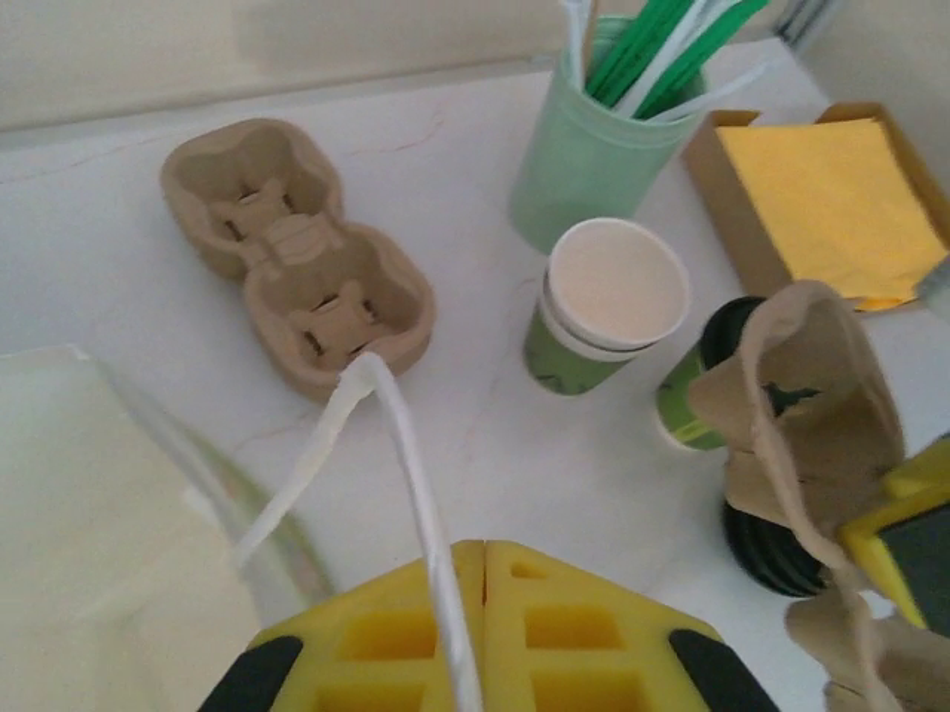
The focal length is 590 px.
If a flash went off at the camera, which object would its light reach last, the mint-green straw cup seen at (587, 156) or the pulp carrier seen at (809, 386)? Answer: the mint-green straw cup
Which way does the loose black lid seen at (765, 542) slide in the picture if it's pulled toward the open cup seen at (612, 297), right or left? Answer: left
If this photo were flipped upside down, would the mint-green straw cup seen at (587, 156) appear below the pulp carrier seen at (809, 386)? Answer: yes
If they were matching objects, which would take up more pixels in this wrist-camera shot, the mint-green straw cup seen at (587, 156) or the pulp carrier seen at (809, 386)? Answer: the pulp carrier
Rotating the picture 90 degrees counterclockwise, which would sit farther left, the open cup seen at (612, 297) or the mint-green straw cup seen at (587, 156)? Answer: the mint-green straw cup
